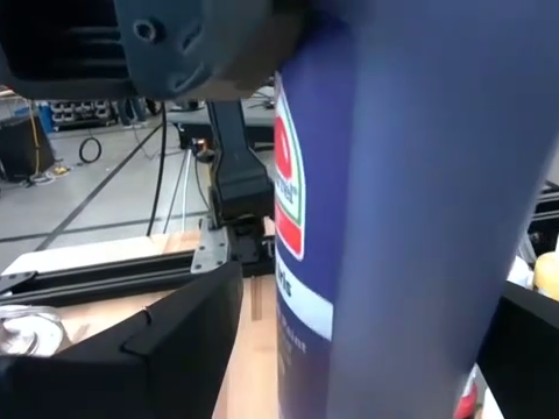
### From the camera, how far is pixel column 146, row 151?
445.1cm.

